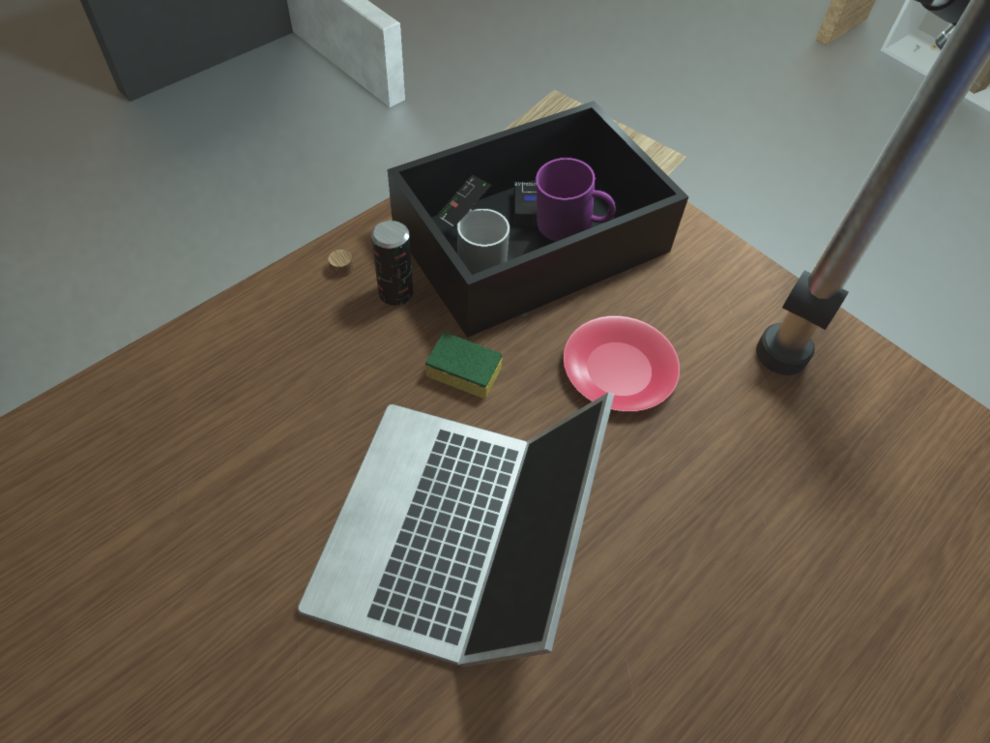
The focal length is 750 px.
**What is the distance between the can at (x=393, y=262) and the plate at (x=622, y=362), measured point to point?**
36.2 centimetres

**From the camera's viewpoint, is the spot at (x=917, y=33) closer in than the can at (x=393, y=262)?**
nope

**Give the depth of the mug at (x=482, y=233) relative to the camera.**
119.9 centimetres

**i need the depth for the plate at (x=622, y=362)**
110.6 centimetres

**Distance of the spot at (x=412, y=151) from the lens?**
229.4 centimetres

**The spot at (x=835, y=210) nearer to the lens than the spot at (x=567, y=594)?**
nope

